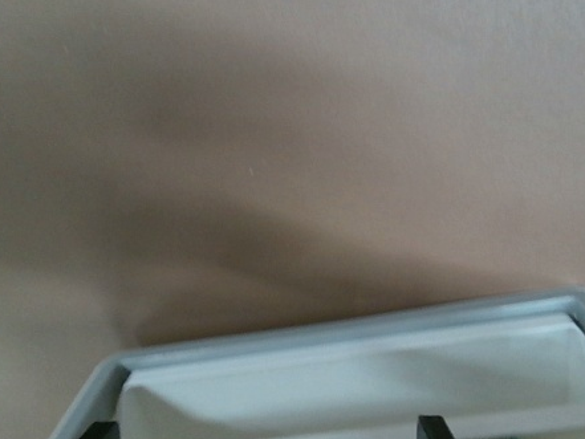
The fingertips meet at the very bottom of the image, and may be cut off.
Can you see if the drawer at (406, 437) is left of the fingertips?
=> no
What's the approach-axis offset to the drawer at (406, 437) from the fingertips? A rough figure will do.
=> 50 mm
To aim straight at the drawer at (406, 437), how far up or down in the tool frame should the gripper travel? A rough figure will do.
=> 27 mm down
